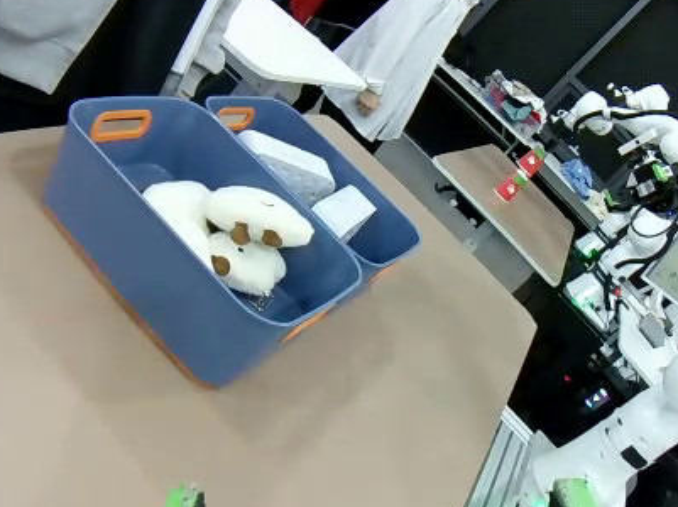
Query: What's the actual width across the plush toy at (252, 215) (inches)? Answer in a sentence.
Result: The real-world width of the plush toy at (252, 215) is close to 1.8 inches.
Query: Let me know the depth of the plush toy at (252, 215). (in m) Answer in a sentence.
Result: In camera coordinates, the plush toy at (252, 215) has a depth of 0.534 meters.
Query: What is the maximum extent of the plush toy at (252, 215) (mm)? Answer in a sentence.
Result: The longest side of the plush toy at (252, 215) is approximately 97 millimeters.
